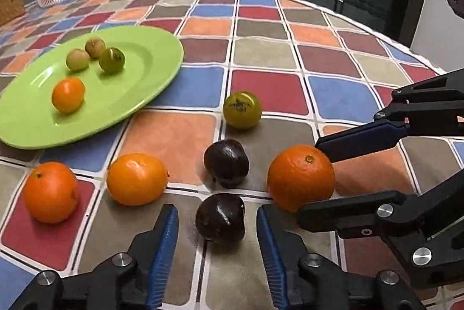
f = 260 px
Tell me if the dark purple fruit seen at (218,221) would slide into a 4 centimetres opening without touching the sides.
yes
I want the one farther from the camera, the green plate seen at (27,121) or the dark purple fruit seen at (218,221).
the green plate
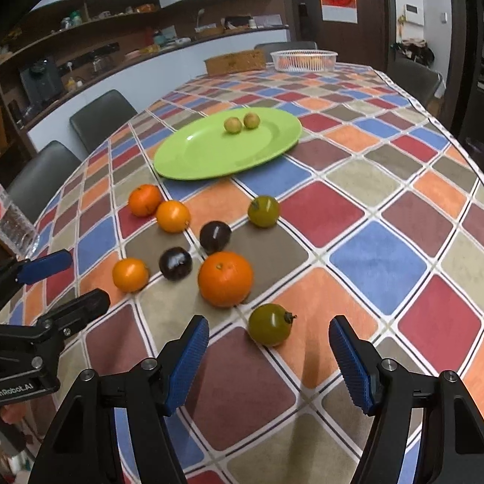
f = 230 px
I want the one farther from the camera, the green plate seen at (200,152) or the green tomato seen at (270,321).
the green plate
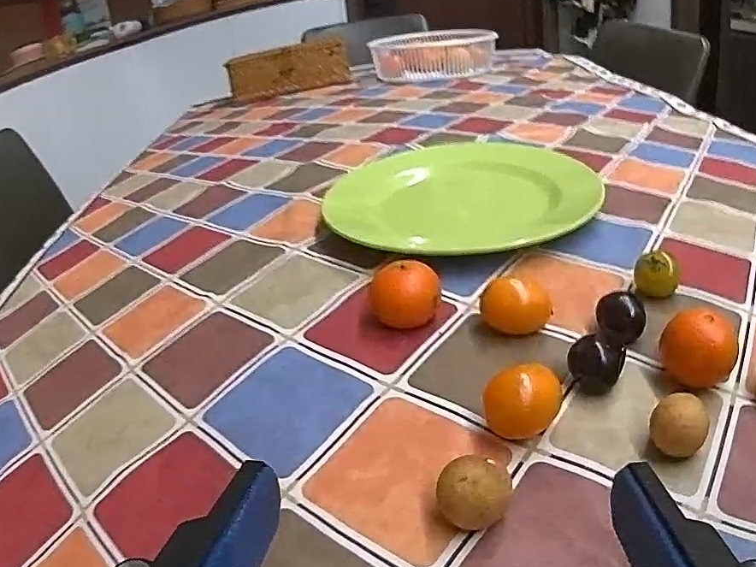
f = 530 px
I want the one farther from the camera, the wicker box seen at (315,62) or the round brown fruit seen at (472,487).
the wicker box
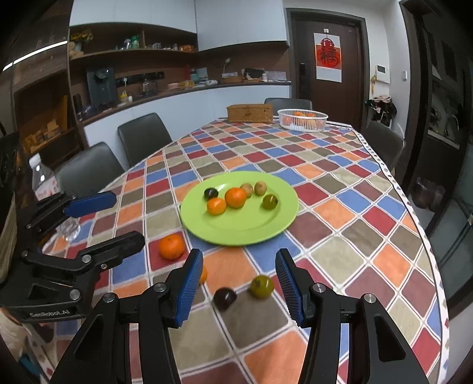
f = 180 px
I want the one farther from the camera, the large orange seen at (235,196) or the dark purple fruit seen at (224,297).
the large orange
